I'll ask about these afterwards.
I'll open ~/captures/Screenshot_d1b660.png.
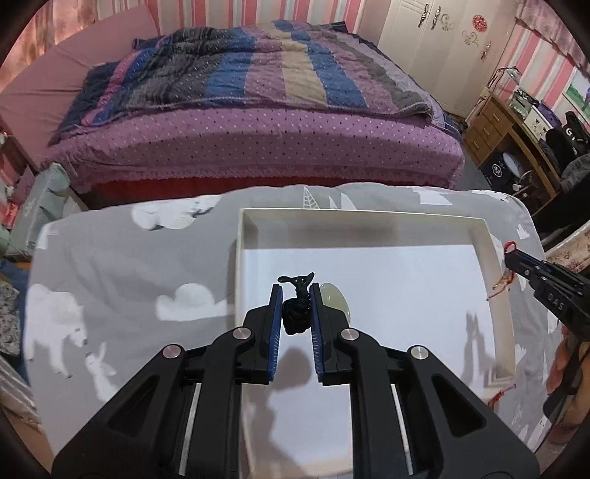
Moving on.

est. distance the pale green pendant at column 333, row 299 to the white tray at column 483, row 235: 27.5 centimetres.
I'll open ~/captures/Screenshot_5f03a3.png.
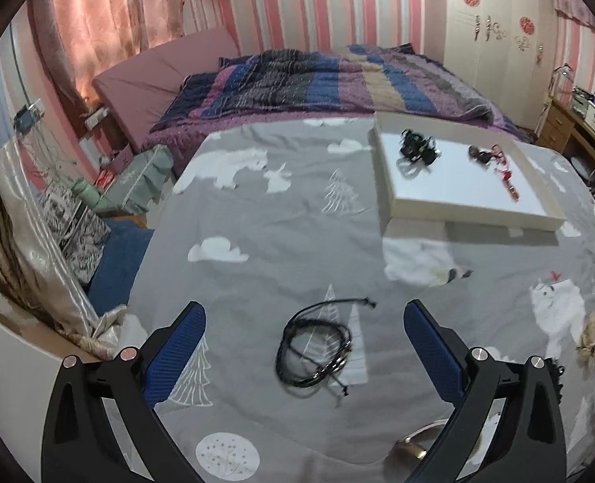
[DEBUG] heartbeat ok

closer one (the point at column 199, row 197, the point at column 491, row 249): The point at column 491, row 249.
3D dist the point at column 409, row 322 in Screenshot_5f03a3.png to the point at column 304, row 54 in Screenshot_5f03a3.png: 190.8 centimetres.
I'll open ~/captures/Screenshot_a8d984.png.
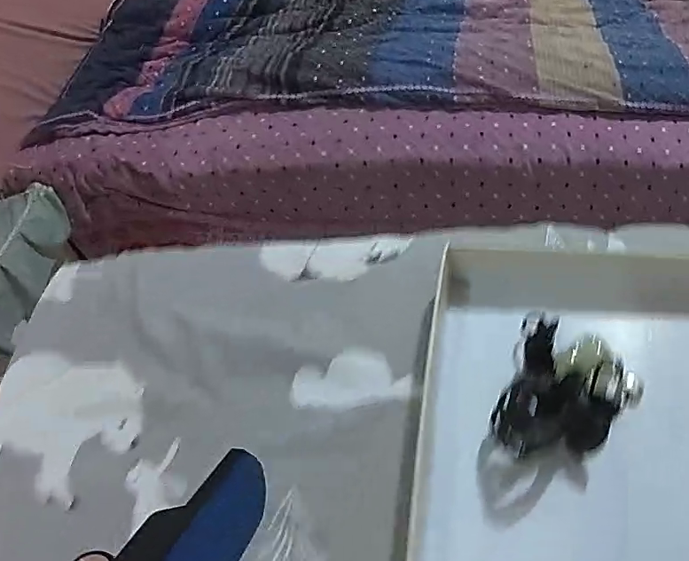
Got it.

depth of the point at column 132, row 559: 7.6 centimetres.
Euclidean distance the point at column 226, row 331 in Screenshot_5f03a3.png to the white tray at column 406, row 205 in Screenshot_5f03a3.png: 23.9 centimetres.
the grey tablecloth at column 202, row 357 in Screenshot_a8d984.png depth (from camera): 34.5 centimetres.
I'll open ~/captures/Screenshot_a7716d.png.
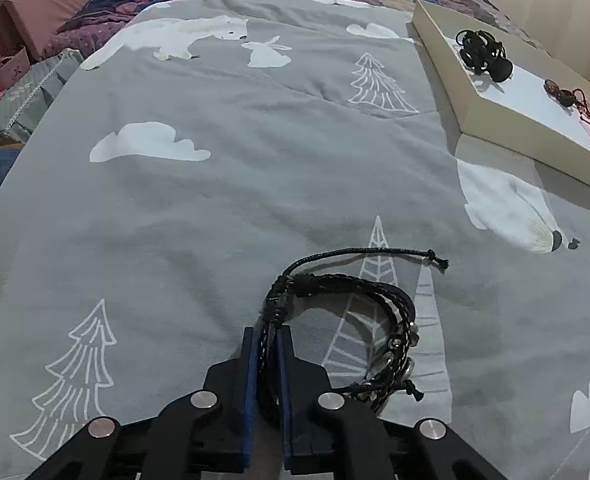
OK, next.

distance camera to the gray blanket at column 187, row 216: 15.3 centimetres.
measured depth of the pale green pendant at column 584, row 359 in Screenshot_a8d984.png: 27.5 centimetres.
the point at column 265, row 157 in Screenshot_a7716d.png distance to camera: 17.8 centimetres.
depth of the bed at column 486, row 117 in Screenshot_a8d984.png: 94.8 centimetres.
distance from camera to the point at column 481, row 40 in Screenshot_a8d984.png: 106.1 centimetres.
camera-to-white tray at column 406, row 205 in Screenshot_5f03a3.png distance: 26.1 centimetres.
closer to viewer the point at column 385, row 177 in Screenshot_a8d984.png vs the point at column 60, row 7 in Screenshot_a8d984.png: The point at column 385, row 177 in Screenshot_a8d984.png.
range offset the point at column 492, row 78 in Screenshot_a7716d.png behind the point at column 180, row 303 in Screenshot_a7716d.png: 14.0 centimetres.
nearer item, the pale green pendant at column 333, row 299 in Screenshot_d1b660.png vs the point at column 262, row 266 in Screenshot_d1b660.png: The pale green pendant at column 333, row 299 in Screenshot_d1b660.png.
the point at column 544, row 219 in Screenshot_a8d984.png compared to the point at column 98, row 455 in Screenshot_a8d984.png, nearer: The point at column 98, row 455 in Screenshot_a8d984.png.
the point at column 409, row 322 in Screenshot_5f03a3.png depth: 10.2 centimetres.
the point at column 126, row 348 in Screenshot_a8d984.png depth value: 36.5 centimetres.
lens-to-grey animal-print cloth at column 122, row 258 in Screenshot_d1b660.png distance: 18.9 centimetres.
